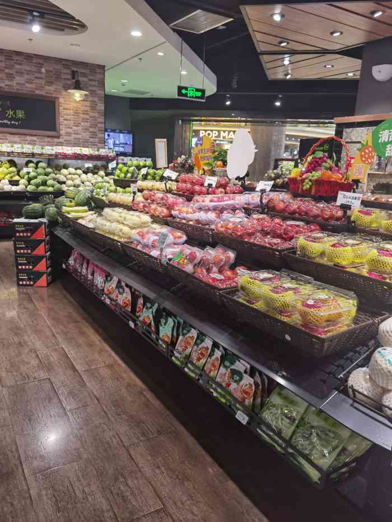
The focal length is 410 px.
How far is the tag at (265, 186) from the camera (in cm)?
285.8
